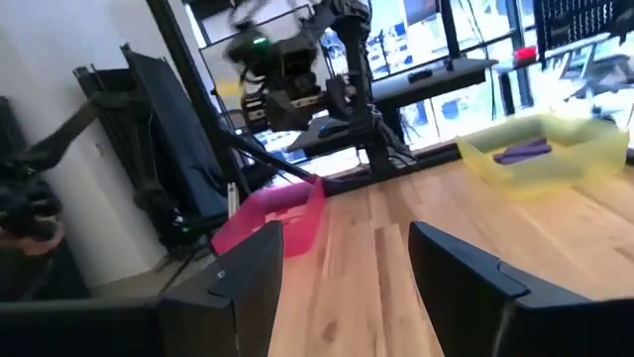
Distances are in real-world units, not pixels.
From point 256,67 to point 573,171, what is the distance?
50.3 cm

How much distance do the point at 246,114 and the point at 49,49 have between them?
2797mm

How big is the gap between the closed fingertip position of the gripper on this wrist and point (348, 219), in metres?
0.543

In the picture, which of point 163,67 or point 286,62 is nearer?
point 286,62

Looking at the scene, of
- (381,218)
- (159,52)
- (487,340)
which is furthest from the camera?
(159,52)

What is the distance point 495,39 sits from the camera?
3213mm

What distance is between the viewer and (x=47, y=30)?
233.7cm

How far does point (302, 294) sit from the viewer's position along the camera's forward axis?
1.548 feet

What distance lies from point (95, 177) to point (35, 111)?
62.3 centimetres

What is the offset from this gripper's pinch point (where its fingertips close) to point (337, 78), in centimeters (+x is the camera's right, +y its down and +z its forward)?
(1.1, -16.7, 37.0)

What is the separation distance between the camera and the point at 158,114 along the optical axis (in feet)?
8.217

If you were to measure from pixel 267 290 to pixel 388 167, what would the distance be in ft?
2.355

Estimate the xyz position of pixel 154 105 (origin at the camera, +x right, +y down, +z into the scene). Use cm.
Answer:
(-131.5, -57.2, 250.1)

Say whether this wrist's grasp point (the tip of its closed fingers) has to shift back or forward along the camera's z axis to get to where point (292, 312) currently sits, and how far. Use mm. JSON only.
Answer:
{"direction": "forward", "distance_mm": 332}

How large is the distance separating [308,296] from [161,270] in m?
2.853

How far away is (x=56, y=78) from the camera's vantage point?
2357mm

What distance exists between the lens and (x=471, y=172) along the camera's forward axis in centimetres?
66.4

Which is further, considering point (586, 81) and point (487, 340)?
point (586, 81)

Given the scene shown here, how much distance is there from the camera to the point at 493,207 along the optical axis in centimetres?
51.4

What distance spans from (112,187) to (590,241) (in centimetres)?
323.7

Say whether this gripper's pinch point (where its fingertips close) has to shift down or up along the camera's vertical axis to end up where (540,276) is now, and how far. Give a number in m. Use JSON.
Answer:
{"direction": "down", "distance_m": 0.090}

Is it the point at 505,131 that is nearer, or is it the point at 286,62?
the point at 286,62

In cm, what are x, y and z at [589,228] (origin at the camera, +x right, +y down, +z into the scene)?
(33.5, 6.2, 40.1)

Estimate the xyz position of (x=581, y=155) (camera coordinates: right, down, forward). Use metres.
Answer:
(0.381, -0.035, 0.470)

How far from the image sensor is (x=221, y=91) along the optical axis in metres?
3.357

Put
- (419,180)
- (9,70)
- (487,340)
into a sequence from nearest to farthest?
(487,340)
(419,180)
(9,70)

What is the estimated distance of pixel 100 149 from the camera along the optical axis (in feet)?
9.082
